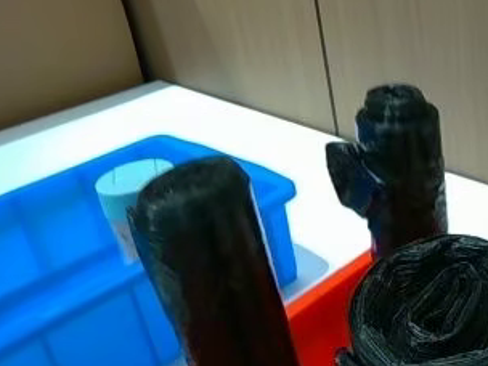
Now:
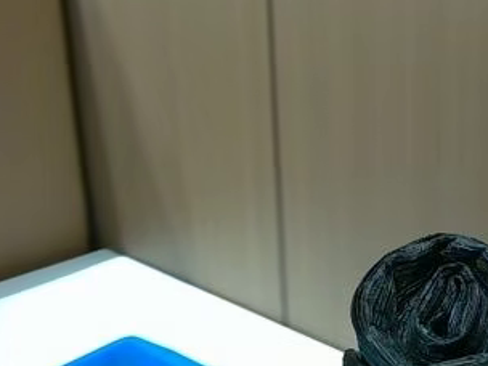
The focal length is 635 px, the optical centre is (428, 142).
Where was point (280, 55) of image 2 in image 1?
out of view
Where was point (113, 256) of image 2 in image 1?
[165, 86]
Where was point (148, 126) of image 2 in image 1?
out of view
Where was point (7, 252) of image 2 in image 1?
[61, 87]
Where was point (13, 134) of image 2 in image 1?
out of view
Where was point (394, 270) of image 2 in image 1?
on the gripper
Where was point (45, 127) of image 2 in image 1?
out of view
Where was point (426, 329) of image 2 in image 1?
on the gripper
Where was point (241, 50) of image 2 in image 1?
out of view
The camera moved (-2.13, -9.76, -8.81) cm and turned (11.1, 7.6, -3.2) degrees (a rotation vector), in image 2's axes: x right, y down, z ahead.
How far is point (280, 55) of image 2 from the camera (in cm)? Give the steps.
Match in image 1: out of view, so can't triangulate
Depth ≈ 65.0 cm
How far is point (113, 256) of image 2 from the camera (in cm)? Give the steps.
Match in image 1: (165, 86)
Lens distortion: small
Without the rotation = (165, 86) rotated by (-11.1, -7.6, 3.2) degrees = (60, 192)
Shift in y = 192 - 256 = -64 px
Pixels from centre = 192 - 142 = 50 px
Depth = (focal length * move down - pixels from centre * move ahead) / shift = (635 * (-9.76) - 50 * (-8.81)) / (-64) = (-6197.6 - (-440.5)) / (-64) = -5757.1 / (-64) = 90.0 cm
